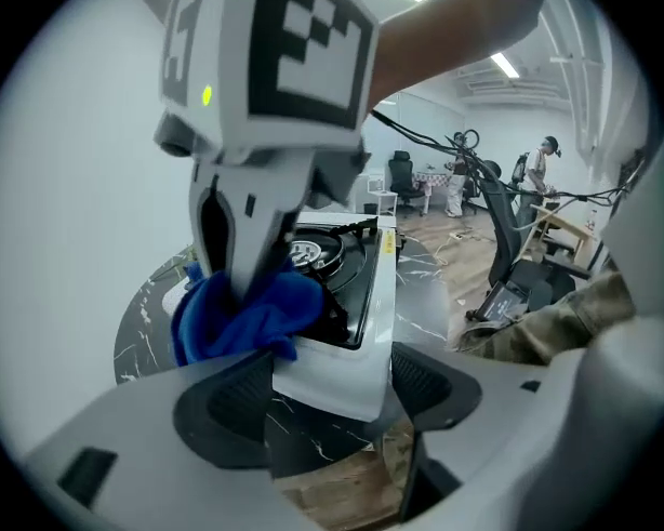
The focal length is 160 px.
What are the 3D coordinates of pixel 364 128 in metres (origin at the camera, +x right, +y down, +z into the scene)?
(0.562, -2.311, 2.252)

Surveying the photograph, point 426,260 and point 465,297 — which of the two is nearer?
point 426,260

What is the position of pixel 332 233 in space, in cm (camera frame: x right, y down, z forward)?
(0.1, -5.3, 26.6)

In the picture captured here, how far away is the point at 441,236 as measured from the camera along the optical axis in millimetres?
2155

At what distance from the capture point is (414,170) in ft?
9.42

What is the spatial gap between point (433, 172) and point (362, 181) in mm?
1797

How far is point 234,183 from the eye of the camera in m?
0.09

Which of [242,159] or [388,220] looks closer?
[242,159]

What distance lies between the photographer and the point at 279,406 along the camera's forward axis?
0.13 m

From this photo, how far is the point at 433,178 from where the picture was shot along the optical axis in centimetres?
262.1

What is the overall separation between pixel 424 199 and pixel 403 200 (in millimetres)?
443

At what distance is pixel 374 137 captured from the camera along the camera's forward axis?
2.38 metres

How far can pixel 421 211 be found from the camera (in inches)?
116.98

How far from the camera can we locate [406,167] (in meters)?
2.63

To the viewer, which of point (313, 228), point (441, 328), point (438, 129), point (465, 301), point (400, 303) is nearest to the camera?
point (441, 328)

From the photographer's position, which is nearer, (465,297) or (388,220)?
(388,220)

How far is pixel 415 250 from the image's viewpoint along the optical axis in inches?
14.50

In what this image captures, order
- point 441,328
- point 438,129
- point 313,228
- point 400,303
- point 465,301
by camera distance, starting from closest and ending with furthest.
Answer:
point 441,328, point 400,303, point 313,228, point 465,301, point 438,129

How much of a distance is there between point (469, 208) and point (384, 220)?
14.869 ft

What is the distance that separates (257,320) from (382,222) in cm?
27.8

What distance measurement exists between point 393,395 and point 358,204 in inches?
117.41

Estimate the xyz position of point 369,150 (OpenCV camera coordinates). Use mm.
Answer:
(658, -2007, 2489)

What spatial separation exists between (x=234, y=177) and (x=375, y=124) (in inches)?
130.18
